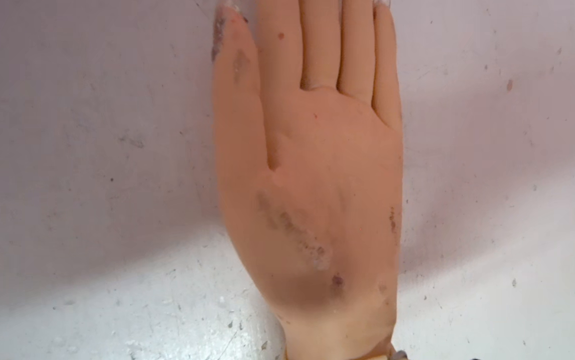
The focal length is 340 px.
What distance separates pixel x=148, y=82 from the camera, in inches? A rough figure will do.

5 in

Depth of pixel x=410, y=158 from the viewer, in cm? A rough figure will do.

18 cm

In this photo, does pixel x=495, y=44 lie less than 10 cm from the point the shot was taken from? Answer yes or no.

no

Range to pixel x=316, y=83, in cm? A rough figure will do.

14 cm

